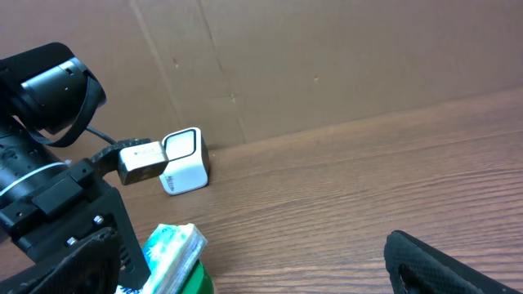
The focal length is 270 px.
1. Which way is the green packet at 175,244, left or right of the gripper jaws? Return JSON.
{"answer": "left"}
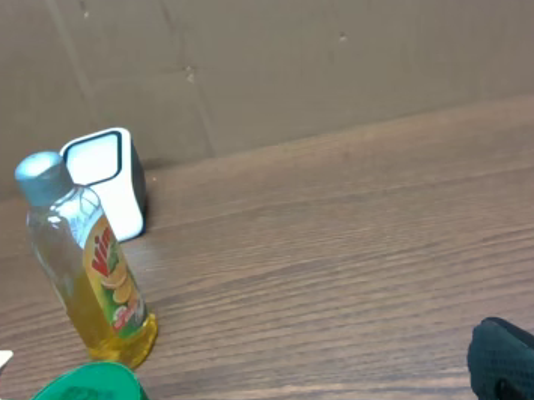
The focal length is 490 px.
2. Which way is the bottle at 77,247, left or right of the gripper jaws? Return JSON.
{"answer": "left"}
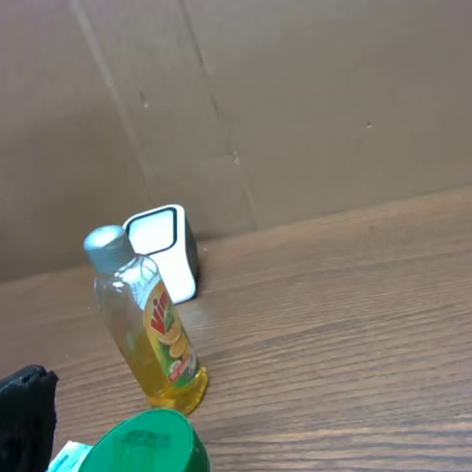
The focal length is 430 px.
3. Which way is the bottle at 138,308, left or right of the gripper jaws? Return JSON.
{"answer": "left"}
